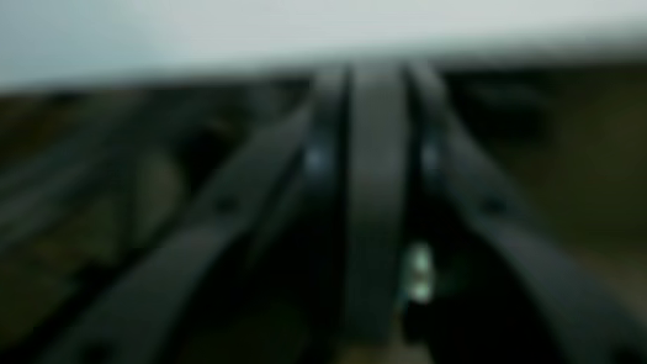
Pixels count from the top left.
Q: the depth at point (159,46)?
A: The depth of point (159,46) is 19.7 cm.
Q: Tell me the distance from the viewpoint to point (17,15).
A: From the lens, point (17,15) is about 21.3 cm away.
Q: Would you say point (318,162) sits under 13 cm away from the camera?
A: yep
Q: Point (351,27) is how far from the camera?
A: Looking through the camera, point (351,27) is about 17.1 cm away.
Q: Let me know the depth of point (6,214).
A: As far as I can tell, point (6,214) is 65.1 cm from the camera.
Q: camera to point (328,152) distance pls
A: Point (328,152) appears at a camera distance of 9.7 cm.
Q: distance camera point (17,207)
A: As far as I can tell, point (17,207) is 66.2 cm from the camera.
